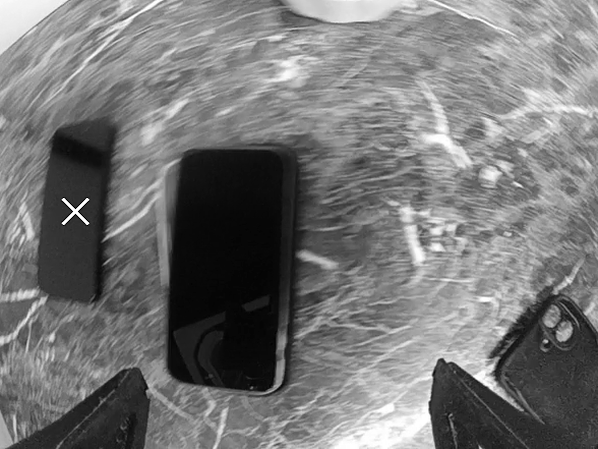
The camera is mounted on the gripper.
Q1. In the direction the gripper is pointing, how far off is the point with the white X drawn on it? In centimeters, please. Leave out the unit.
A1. 15.8

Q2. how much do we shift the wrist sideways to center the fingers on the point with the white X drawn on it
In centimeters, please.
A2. left: 16.7

